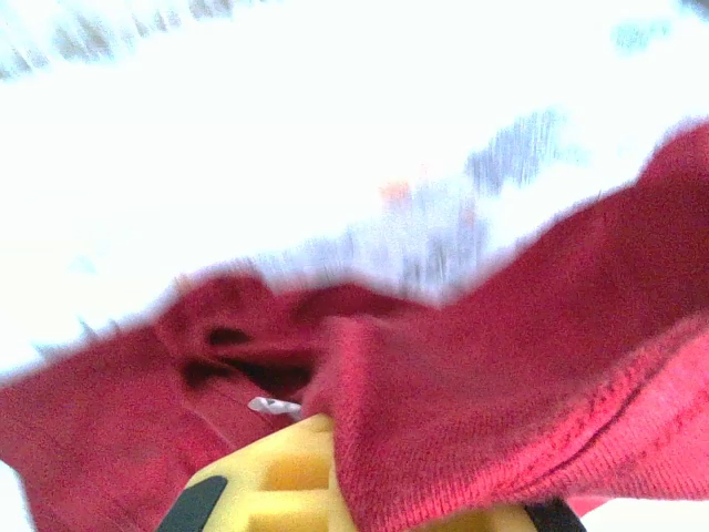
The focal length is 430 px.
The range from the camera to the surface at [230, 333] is 32.2 centimetres.
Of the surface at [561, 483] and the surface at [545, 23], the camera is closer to the surface at [561, 483].
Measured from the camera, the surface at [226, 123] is 41.8 centimetres away.
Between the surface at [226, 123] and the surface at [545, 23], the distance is 39.1 centimetres.
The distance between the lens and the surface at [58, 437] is 28.7 centimetres.
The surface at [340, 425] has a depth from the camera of 8.0 centimetres.
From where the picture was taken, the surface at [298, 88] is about 44.3 centimetres away.
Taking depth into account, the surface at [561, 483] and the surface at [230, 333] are 28.8 centimetres apart.
